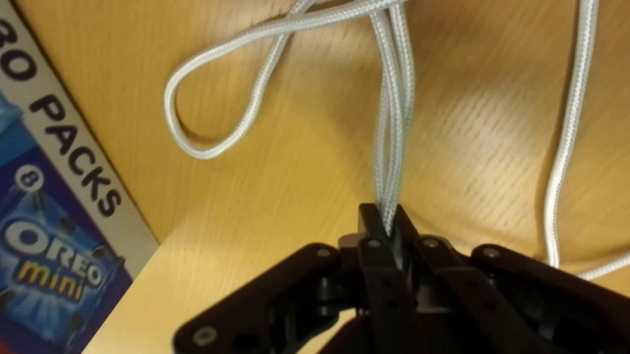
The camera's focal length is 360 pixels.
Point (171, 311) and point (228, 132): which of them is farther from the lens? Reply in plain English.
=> Of point (171, 311) and point (228, 132), the one sitting further away is point (171, 311).
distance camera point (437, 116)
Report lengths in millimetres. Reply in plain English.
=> From where the picture was taken, point (437, 116) is about 190 millimetres away.
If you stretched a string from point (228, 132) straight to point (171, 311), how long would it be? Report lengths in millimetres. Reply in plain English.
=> A straight line from point (228, 132) to point (171, 311) would be 217 millimetres long.
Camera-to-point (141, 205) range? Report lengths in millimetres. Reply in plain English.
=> From the viewpoint of this photo, point (141, 205) is 277 millimetres away.
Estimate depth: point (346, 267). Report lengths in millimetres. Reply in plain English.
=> The photo places point (346, 267) at a depth of 122 millimetres.
